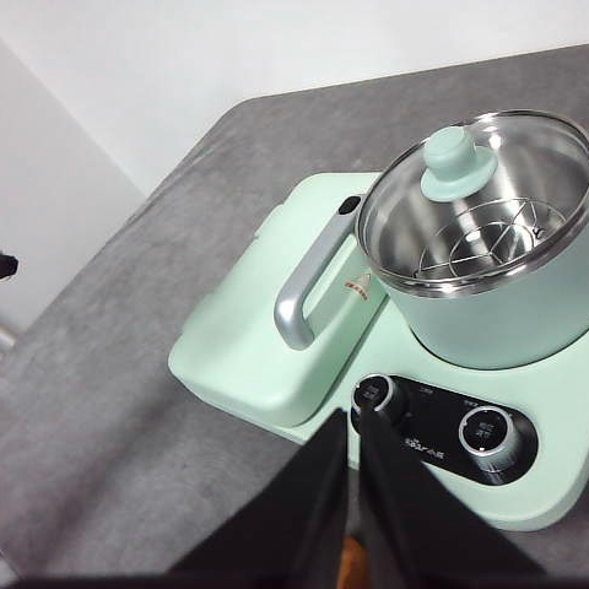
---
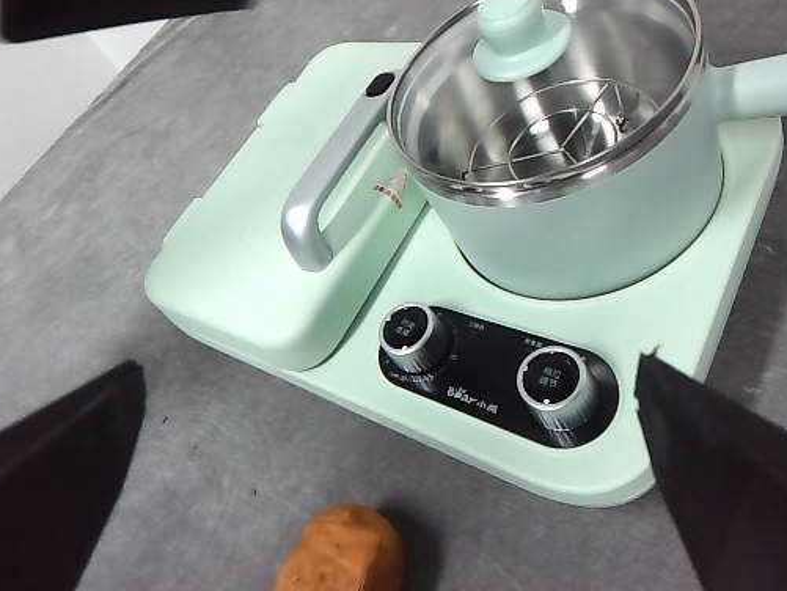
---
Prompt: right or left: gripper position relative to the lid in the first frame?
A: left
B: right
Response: A

